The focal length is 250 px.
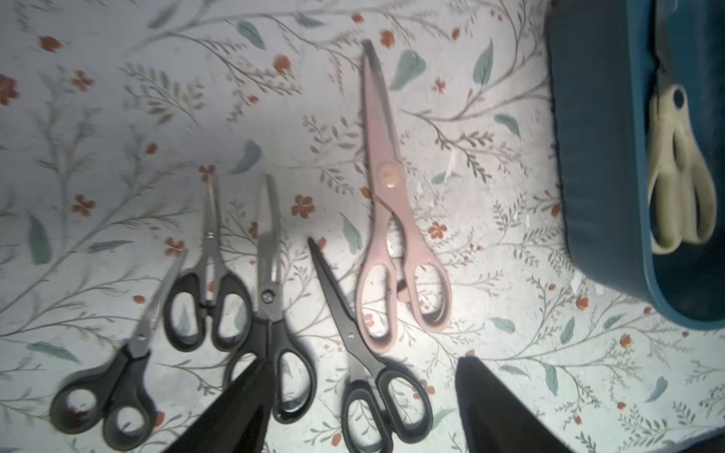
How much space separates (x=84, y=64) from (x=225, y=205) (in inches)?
4.73

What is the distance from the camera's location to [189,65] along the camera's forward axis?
0.171m

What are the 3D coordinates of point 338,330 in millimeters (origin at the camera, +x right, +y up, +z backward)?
(-19, -75, -195)

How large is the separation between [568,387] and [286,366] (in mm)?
241

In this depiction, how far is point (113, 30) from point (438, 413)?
35.1 cm

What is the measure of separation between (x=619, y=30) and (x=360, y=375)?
0.259 metres

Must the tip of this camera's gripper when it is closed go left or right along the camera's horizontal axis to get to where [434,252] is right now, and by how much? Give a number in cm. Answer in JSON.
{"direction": "right", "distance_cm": 5.6}

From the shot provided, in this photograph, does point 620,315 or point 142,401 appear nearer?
point 142,401

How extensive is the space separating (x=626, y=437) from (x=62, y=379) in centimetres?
46.2

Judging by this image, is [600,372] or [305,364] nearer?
[305,364]

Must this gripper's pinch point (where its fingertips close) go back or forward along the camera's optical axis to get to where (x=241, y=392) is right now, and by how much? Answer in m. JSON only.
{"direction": "back", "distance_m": 0.021}

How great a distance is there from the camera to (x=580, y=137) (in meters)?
0.172

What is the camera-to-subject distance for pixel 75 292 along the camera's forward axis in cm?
17.4

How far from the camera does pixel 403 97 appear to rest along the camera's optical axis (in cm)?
18.8

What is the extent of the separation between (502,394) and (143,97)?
0.245 m

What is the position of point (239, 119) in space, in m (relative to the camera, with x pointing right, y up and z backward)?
(-0.086, 0.069, -0.177)

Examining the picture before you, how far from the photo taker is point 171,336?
0.178 metres

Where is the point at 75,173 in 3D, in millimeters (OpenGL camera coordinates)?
(-191, 32, -168)

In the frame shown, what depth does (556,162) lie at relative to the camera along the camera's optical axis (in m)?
0.204

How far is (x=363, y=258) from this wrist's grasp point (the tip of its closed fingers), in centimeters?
10.3

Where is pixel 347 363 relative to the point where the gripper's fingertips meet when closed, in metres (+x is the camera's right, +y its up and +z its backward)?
(-0.012, -0.051, -0.104)

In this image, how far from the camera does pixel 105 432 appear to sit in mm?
176

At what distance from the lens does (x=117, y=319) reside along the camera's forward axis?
7.00 inches

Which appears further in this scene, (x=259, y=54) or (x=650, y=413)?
(x=650, y=413)

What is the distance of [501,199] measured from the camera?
0.202 m
